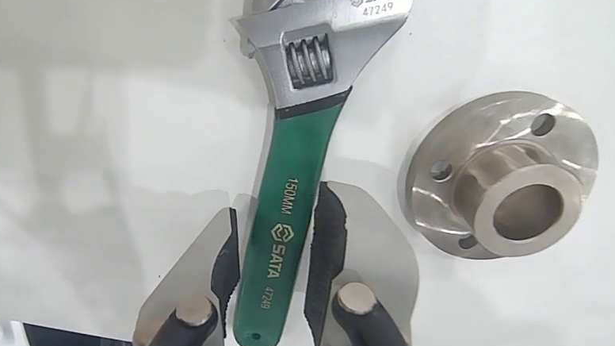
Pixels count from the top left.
is the round metal flange @ (502,177) thinner than 10 cm across
Format: JSON

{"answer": true}

So how far away from us is the green-handled adjustable wrench in this picture, in centimeters? Format: JSON

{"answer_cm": 10.2}

distance the green-handled adjustable wrench @ (312,48) and the round metal flange @ (502,177)
(Unit: centimeters) Format: JSON

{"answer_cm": 6.2}

